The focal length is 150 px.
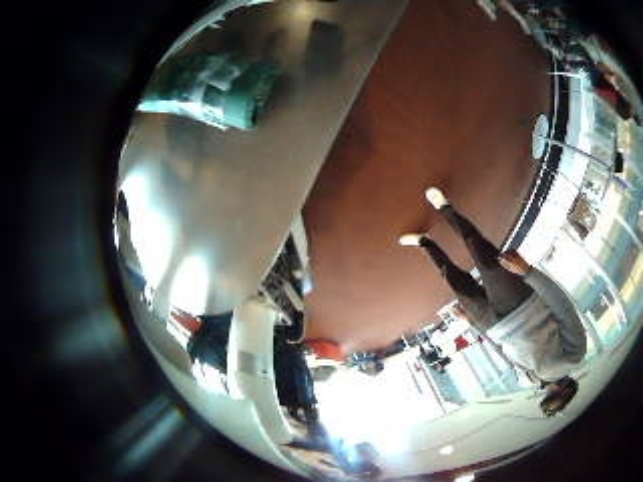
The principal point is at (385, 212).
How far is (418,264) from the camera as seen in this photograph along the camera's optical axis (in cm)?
156.5

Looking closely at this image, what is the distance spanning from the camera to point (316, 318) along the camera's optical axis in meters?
1.553

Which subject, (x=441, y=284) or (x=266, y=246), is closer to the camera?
(x=266, y=246)

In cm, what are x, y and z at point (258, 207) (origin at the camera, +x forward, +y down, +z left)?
(7.9, -0.3, 8.3)

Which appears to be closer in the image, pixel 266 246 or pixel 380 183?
pixel 266 246

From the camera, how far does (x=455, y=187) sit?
3.825 feet

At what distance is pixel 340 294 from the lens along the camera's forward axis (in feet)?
4.667

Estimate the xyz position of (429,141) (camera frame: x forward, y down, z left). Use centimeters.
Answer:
(89.6, -45.5, -27.5)

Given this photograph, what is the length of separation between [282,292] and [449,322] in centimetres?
386.4

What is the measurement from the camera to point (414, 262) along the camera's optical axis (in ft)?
4.980

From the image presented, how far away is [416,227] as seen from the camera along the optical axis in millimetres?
1260

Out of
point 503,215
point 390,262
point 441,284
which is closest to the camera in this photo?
point 390,262

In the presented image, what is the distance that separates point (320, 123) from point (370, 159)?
823mm

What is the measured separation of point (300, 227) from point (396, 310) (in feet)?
6.601

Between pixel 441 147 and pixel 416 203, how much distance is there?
0.442 metres

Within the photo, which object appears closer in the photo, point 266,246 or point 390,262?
point 266,246

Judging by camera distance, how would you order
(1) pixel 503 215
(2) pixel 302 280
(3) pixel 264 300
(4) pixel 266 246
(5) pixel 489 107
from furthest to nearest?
(1) pixel 503 215 > (5) pixel 489 107 > (2) pixel 302 280 > (3) pixel 264 300 > (4) pixel 266 246

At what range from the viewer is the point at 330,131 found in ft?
0.241

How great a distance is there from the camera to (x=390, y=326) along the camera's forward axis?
2.450 metres

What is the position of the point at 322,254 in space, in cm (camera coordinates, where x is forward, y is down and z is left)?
(108.2, 32.1, 48.9)

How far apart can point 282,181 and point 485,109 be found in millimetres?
1370

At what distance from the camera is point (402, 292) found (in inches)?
70.84

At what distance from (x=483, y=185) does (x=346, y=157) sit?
1.235 metres
